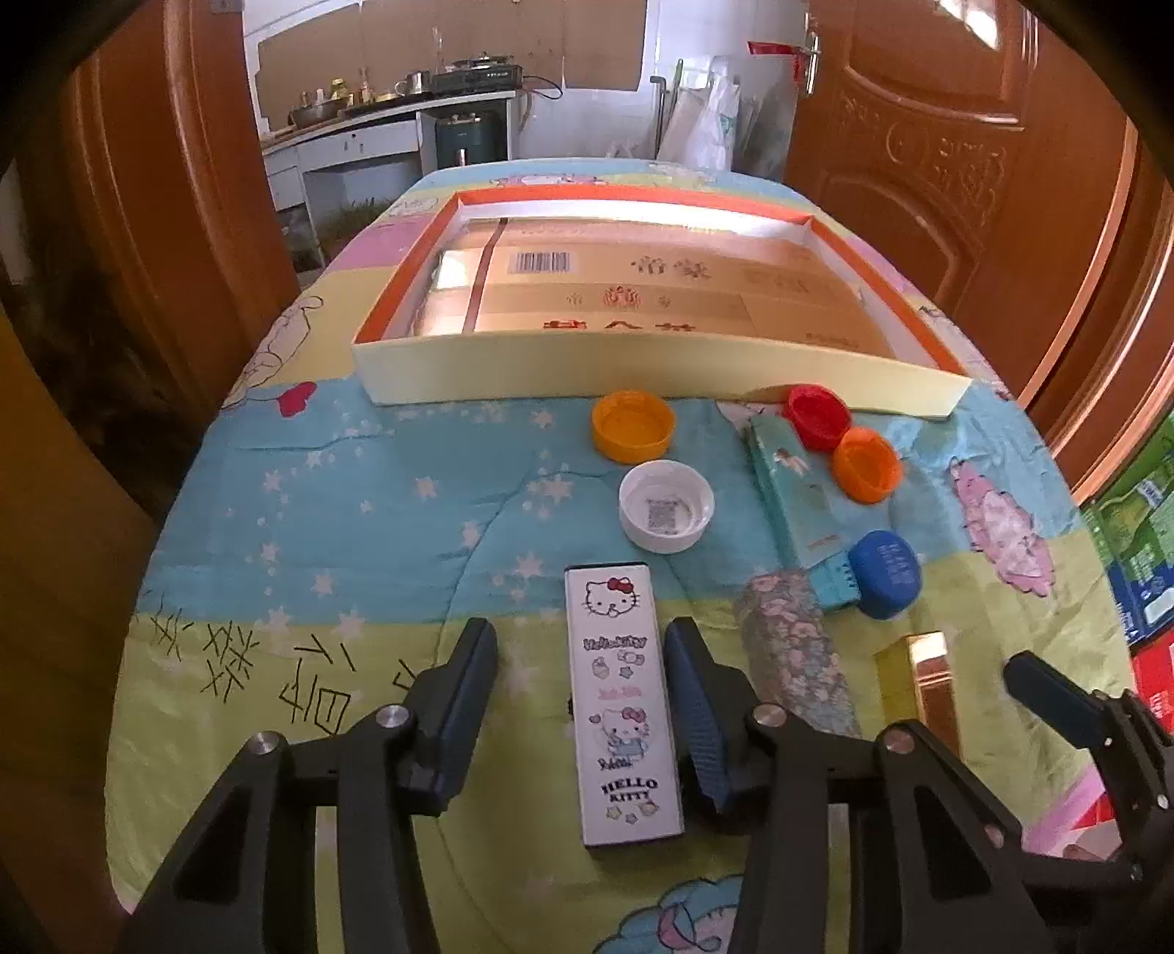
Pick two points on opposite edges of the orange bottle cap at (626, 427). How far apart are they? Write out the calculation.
Physical span ≈ 3.1 cm
Edge pixels: (592, 427), (674, 427)
Apparent span = 674 - 592 = 82 px
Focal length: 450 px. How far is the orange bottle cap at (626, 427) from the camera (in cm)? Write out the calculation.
Distance from the camera = focal length * physical span / apparent span = 450 * 3.1 / 82 = 17.0 cm
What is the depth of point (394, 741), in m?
0.070
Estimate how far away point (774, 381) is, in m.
0.173
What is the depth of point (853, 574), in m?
0.127
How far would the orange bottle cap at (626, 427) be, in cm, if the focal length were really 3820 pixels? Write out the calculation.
Distance from the camera = focal length * physical span / apparent span = 3820 * 3.1 / 82 = 144.4 cm
